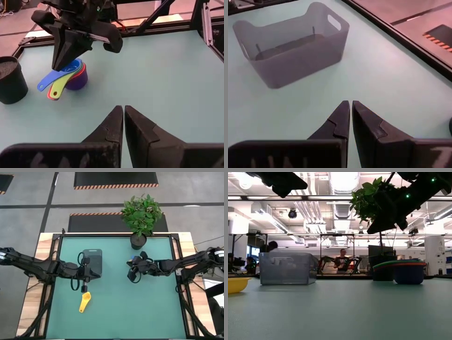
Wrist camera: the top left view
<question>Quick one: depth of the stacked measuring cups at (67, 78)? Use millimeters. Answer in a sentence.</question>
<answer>The stacked measuring cups at (67, 78) appears at a camera distance of 381 mm.</answer>
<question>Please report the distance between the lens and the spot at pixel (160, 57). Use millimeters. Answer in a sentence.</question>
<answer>The spot at pixel (160, 57) is at a depth of 508 mm.</answer>
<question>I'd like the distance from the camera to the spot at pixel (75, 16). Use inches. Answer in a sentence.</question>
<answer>From where the picture was taken, the spot at pixel (75, 16) is about 10.0 in away.</answer>
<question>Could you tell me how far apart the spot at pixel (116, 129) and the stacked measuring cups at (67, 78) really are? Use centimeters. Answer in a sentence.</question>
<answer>Between the spot at pixel (116, 129) and the stacked measuring cups at (67, 78), the distance is 33.5 cm.</answer>
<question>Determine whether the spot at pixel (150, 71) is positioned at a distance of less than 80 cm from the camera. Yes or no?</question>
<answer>Yes</answer>
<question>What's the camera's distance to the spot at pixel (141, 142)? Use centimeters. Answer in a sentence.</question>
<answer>The camera is separated from the spot at pixel (141, 142) by 6.4 cm.</answer>
